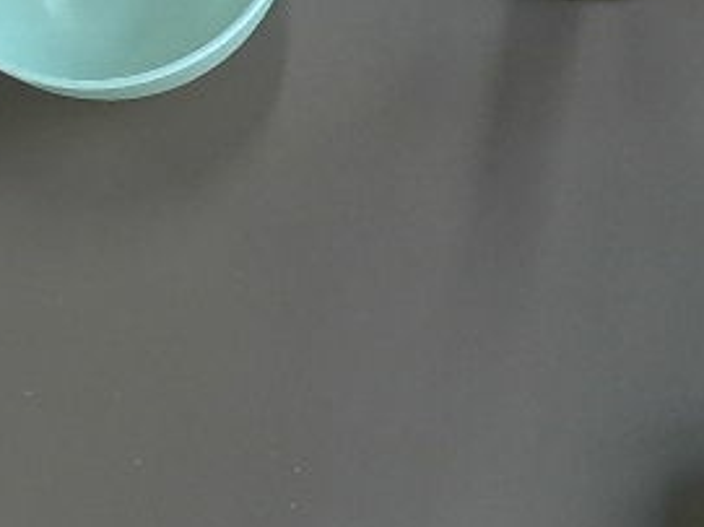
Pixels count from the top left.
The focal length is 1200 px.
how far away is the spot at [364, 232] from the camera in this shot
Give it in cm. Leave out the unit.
43.2
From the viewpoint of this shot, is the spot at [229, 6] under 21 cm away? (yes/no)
no
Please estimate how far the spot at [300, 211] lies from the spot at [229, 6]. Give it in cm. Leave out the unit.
7.7
